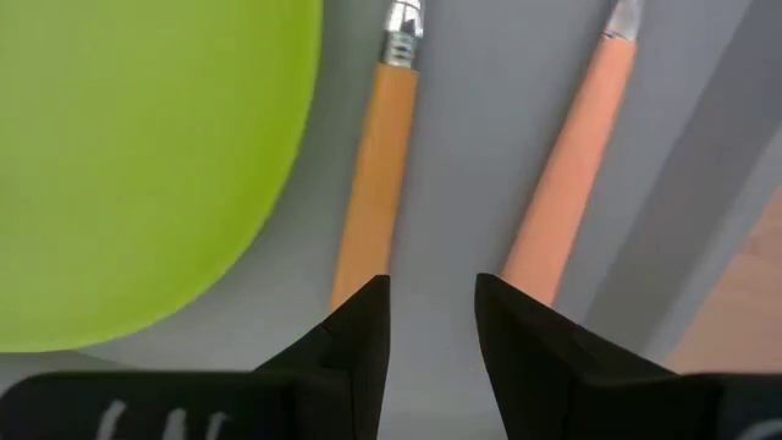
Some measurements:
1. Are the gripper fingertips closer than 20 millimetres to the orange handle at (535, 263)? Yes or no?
no
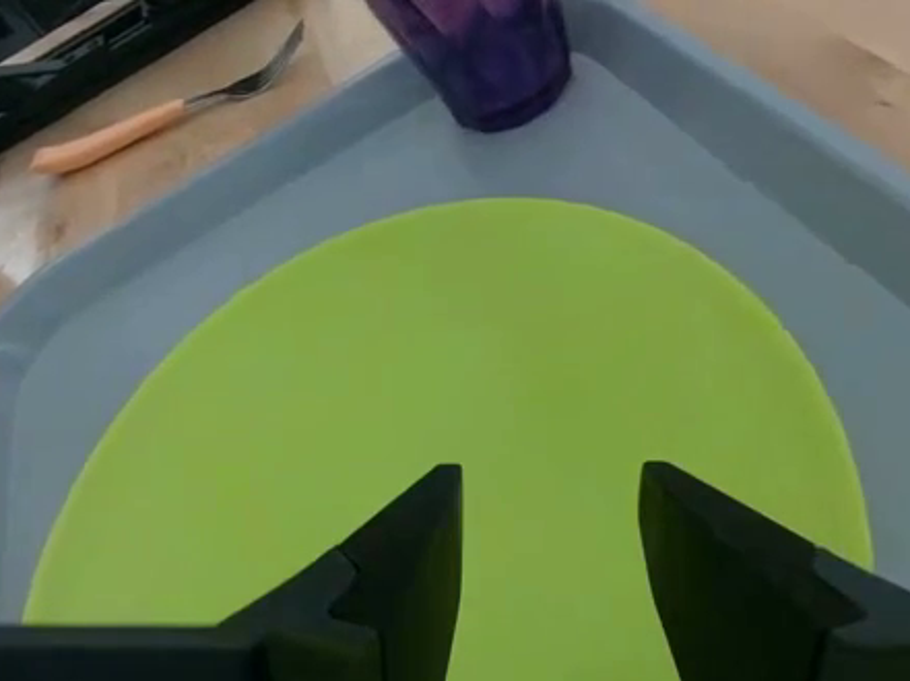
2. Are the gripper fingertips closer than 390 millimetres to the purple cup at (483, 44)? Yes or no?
yes
